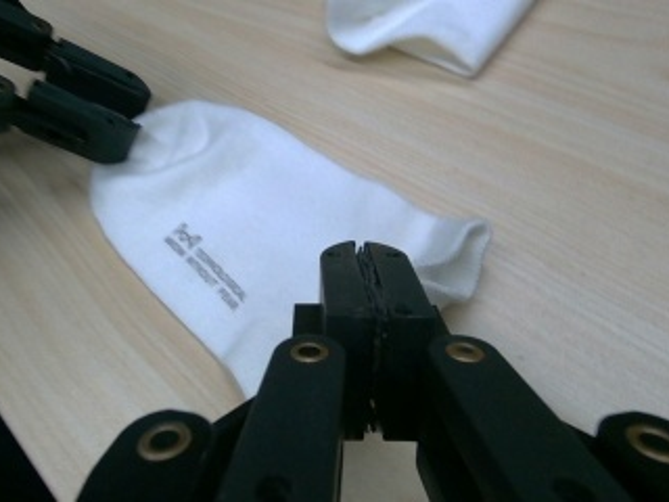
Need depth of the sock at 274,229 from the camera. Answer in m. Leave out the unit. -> 0.165
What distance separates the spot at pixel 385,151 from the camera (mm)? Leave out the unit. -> 177
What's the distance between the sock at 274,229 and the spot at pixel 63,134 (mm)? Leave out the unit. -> 89
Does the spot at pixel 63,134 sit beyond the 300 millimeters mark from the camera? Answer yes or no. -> no
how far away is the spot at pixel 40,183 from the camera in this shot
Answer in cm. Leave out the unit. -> 20.0
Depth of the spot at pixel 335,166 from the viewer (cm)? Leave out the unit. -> 17.5
